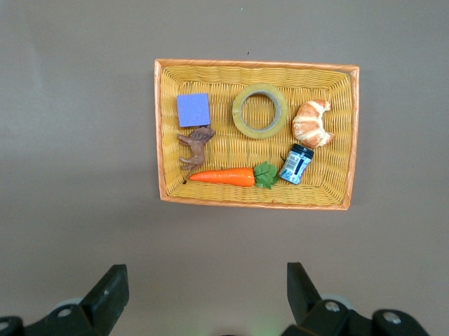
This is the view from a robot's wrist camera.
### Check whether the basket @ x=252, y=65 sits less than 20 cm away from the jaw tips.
no

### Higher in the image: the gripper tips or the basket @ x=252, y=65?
the basket @ x=252, y=65

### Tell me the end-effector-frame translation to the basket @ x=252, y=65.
6.5 cm to the right, 21.5 cm up, 37.6 cm forward

